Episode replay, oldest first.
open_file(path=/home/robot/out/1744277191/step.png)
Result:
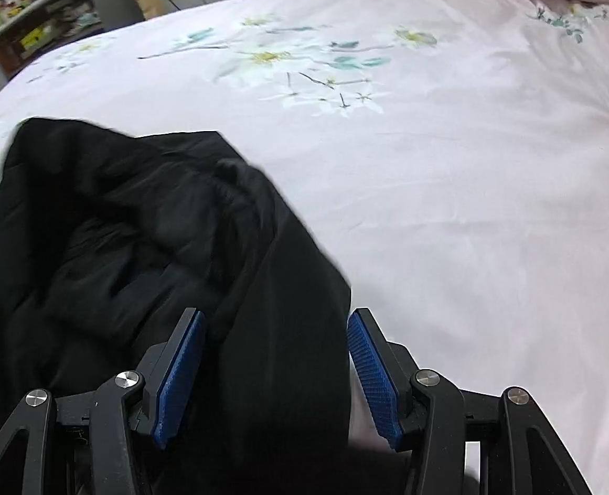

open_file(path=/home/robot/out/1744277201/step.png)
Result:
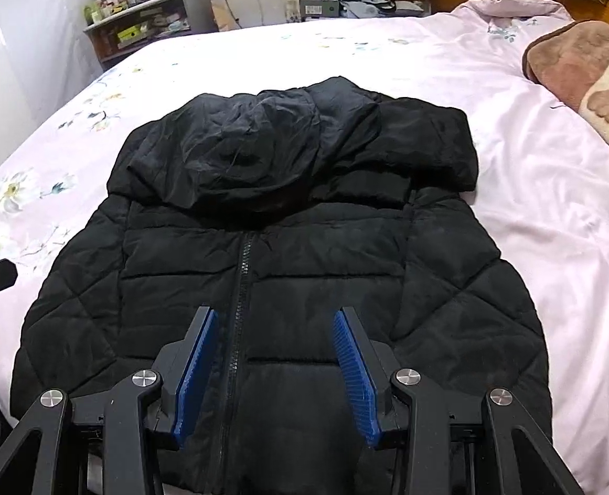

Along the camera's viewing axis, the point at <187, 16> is 53in out.
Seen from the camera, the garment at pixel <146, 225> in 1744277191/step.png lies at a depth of 7in.
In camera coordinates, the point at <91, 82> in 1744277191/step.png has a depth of 16in.
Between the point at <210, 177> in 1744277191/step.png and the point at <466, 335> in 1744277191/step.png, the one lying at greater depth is the point at <210, 177> in 1744277191/step.png.
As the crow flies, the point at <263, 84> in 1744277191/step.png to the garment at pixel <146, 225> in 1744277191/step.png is 9in.
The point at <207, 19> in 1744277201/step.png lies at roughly 61in from the camera.
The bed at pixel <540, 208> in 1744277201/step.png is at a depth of 13in.
